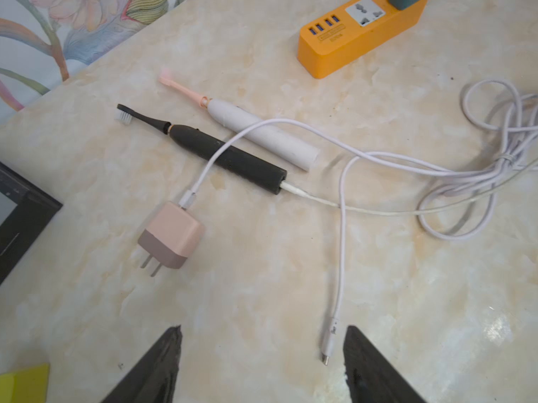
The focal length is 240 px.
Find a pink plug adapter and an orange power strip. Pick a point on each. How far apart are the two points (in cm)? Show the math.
Pink plug adapter: at (171, 234), depth ≈ 20.9 cm
Orange power strip: at (349, 40), depth ≈ 26.0 cm
Difference across the image ≈ 26.1 cm
Depth difference = 26.0 - 20.9 = 5.1 cm
Total distance = √(difference across the image² + depth difference²) = √(26.1² + 5.1²) = 26.6 cm
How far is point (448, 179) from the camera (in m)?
0.231
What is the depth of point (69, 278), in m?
0.232
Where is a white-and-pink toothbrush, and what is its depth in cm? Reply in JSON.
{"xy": [261, 134], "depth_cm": 24.5}
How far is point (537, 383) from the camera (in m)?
0.176
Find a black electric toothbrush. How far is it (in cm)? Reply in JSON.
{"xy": [228, 162], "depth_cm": 23.5}
